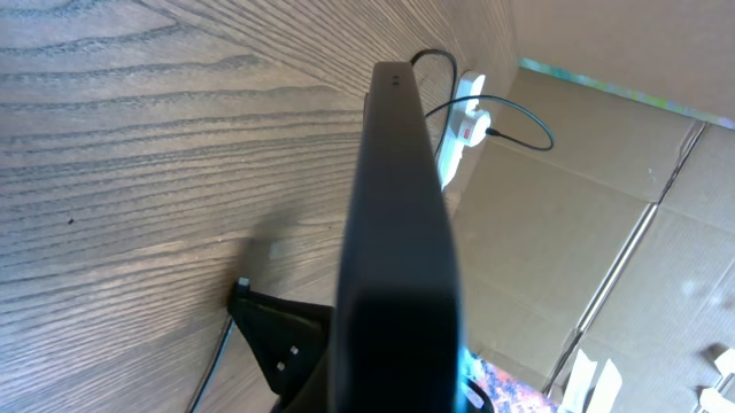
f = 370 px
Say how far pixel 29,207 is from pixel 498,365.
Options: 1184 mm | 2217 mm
1184 mm
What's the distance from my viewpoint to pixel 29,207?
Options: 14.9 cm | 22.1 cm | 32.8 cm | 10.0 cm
14.9 cm
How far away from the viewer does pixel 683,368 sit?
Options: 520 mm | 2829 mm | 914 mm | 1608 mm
914 mm
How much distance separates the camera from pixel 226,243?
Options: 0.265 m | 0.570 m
0.265 m
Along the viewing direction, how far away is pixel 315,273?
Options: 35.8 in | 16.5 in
16.5 in
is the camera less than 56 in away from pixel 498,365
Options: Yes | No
Yes
